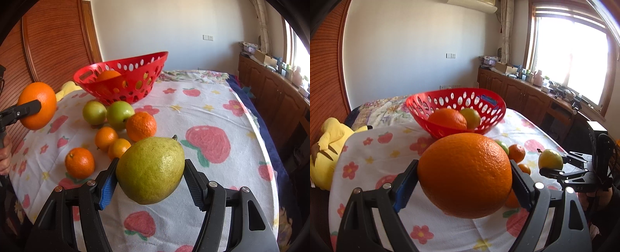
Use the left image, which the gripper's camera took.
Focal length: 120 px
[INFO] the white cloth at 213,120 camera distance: 20.5 centimeters
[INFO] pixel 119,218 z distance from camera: 10.3 centimeters
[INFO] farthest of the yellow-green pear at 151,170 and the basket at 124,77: The basket
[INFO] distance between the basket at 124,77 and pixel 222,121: 19.6 centimeters
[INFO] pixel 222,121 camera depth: 20.0 centimeters
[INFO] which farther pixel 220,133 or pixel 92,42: Pixel 92,42
